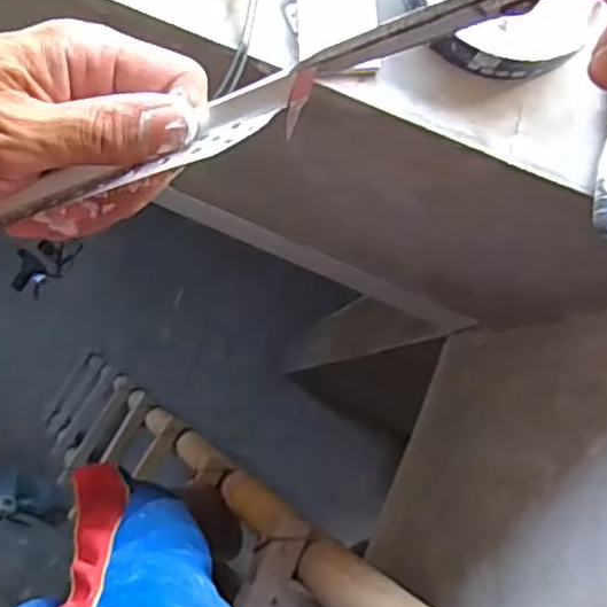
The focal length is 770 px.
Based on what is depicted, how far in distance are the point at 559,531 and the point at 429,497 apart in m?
0.370

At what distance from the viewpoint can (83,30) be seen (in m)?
0.241

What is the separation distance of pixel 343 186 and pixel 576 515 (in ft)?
1.120

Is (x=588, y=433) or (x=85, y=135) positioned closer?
(x=85, y=135)

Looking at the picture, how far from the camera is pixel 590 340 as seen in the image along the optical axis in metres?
0.783

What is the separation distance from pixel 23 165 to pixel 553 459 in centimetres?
64.2

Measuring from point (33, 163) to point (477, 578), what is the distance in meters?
0.705

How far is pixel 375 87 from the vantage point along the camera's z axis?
1.801 feet

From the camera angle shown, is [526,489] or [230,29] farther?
[526,489]

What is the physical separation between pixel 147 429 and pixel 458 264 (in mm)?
1568

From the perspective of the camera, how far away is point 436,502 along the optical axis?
3.381ft

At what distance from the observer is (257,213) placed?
0.990 m

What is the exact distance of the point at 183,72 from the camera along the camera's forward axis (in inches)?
9.64

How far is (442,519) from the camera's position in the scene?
994 mm

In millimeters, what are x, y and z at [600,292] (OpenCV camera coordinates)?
(260, -13, 722)

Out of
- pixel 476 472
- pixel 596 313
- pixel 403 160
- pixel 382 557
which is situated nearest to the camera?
pixel 403 160

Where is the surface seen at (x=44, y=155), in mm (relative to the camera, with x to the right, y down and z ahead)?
(-80, -45, 225)

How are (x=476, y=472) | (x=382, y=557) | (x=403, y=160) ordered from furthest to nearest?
(x=382, y=557) > (x=476, y=472) > (x=403, y=160)

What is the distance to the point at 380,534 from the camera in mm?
1168

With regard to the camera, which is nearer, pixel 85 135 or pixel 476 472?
pixel 85 135

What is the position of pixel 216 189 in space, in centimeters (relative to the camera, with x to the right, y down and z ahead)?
(-11.4, -14.9, 98.7)

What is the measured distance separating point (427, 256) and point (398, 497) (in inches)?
16.98

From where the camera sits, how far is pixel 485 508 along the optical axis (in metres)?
0.891
